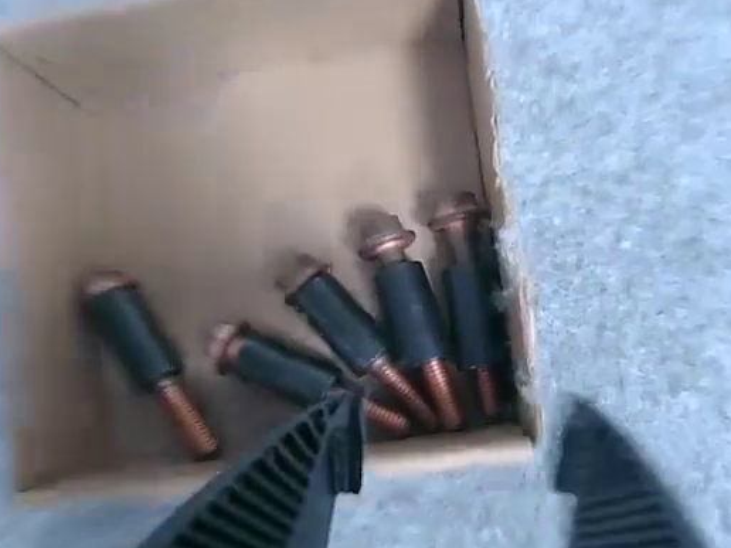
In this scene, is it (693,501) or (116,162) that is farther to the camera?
(116,162)

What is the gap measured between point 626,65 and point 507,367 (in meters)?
0.117

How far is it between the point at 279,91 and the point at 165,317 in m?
0.096

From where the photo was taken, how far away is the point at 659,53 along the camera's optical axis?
8.81 inches

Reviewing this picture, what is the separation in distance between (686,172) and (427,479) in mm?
139

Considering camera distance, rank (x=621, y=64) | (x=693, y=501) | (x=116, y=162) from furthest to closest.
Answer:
(x=116, y=162) → (x=621, y=64) → (x=693, y=501)

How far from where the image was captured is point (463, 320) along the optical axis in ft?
0.689

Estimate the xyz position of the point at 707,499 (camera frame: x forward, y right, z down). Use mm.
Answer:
(199, 111, 73)

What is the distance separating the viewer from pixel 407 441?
20.5 centimetres

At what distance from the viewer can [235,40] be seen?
23.3 cm

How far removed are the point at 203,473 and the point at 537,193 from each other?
14.3 cm

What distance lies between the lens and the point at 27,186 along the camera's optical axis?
0.222 meters

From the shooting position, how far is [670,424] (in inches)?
8.05

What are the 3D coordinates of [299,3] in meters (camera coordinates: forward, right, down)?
(0.215, -0.021, -0.089)

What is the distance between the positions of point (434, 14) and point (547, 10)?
0.147ft

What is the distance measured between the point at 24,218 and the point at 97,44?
0.210 ft

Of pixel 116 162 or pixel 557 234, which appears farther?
pixel 116 162

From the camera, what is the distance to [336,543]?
0.221m

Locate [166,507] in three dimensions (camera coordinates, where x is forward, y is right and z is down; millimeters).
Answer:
(235, -71, 84)

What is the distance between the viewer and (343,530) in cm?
22.1

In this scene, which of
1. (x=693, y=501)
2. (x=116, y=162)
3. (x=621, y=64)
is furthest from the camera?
(x=116, y=162)

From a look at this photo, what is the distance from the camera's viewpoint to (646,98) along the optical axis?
8.76 inches

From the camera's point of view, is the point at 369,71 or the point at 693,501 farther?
the point at 369,71
